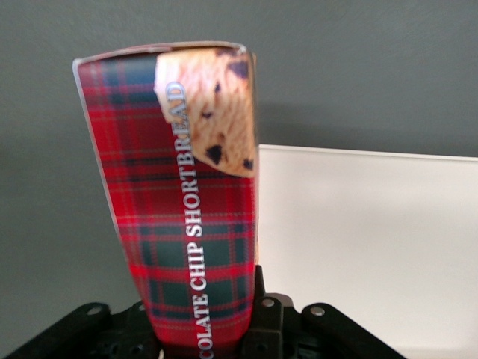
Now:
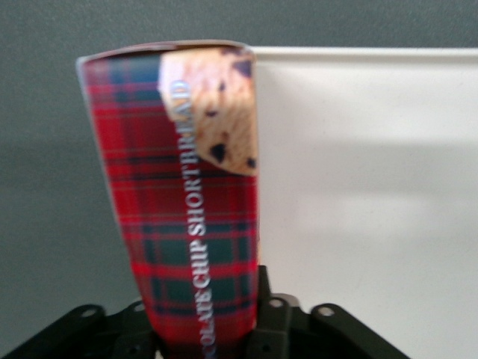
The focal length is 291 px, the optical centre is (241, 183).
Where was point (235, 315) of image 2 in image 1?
moved
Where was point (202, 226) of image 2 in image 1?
moved
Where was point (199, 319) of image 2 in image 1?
moved
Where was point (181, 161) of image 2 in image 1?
moved
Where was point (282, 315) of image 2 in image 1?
on the gripper
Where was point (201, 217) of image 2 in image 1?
moved
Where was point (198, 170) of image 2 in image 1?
moved
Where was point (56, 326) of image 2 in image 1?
on the gripper
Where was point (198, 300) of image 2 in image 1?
moved
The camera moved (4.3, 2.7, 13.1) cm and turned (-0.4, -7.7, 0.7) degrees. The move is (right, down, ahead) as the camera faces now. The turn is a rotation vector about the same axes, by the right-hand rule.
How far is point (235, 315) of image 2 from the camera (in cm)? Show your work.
Same point in image 1: it moved, so can't triangulate
Estimated depth: about 8.5 cm
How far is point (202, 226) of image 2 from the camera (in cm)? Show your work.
Same point in image 1: it moved, so can't triangulate
Estimated depth: about 7.4 cm
